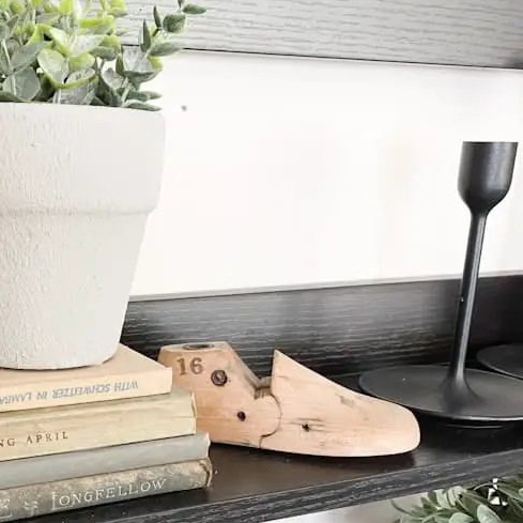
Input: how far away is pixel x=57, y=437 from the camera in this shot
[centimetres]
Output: 50.0 cm
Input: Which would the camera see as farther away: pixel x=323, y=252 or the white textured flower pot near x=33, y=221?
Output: pixel x=323, y=252
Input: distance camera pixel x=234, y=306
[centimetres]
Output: 66.3 cm
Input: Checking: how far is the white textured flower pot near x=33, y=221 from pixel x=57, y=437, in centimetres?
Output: 8.8 cm
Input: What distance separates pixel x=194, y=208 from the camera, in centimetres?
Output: 67.8 cm
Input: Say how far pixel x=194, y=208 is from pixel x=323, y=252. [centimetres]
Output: 9.4 cm
